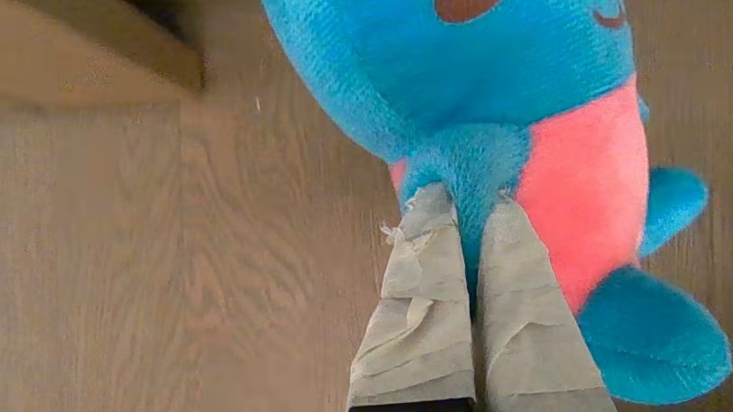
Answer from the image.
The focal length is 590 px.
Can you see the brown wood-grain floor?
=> Yes.
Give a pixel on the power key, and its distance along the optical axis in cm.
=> Power key not visible.
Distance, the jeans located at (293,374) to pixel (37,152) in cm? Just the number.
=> Not visible.
